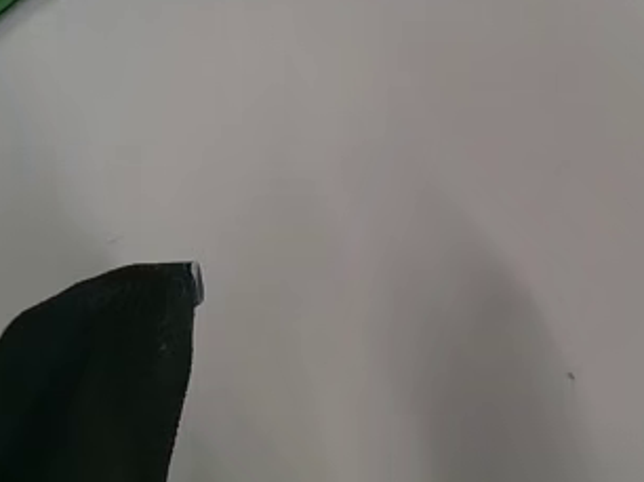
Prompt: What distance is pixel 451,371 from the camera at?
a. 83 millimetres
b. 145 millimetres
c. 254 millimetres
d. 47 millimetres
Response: b

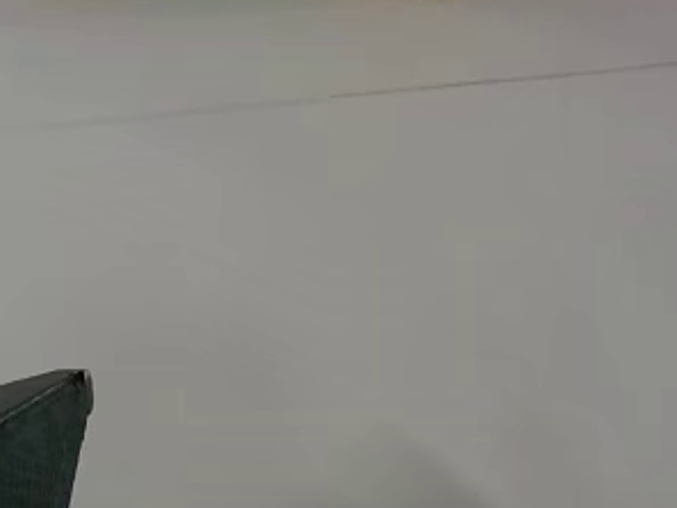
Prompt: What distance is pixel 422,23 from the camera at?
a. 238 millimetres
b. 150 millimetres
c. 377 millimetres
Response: c

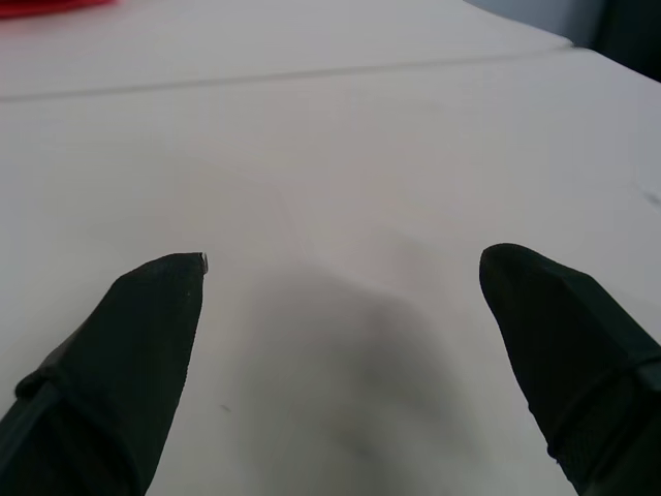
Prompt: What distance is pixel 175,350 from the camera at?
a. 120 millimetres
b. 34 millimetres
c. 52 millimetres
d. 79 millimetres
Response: d

